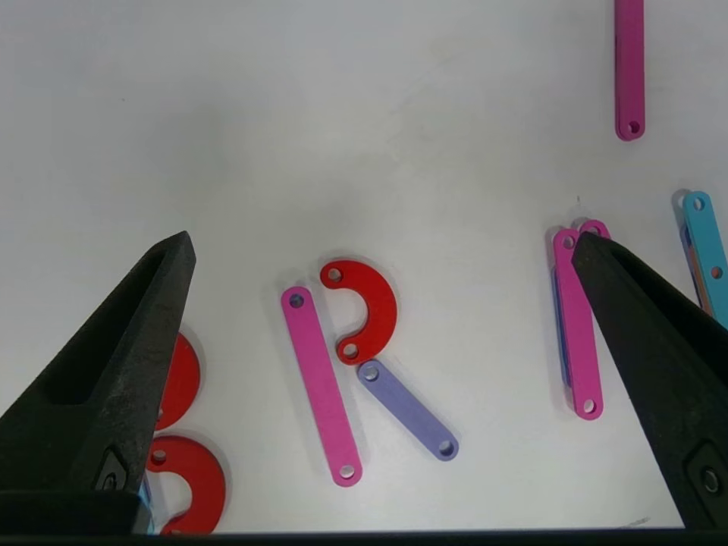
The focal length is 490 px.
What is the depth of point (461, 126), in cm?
34.0
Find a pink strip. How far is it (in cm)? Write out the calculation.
Position in the image: (339, 444)
Opposite edges: (292, 287), (350, 484)
Size in the image = √((350 - 292)² + (484 - 287)²) = 205 px
True size ≈ 13.1 cm
Depth = focal length × true size / size in the image = 490 × 13.1 / 205 = 31.3 cm
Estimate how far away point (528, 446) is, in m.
0.334
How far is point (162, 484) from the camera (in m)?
0.308
